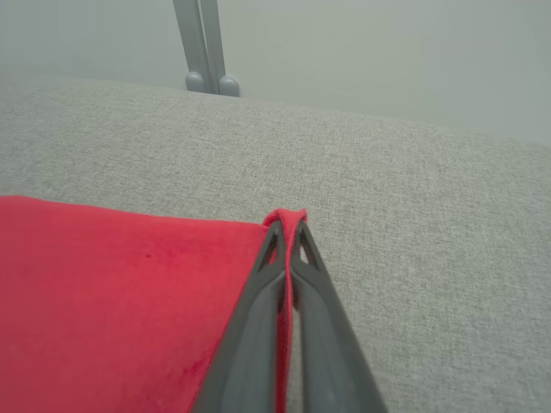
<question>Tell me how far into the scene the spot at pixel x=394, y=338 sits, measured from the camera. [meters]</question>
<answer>Close to 0.128m.</answer>
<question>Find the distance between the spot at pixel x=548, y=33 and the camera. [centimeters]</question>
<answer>It's 38.2cm away.</answer>
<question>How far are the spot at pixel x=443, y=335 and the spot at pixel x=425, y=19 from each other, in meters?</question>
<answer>Estimated: 0.461m.</answer>
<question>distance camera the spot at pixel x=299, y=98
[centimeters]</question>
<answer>Somewhere near 55.1cm.</answer>
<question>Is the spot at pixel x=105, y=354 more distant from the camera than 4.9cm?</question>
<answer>yes</answer>
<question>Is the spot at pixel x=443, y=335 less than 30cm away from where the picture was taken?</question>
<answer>yes</answer>
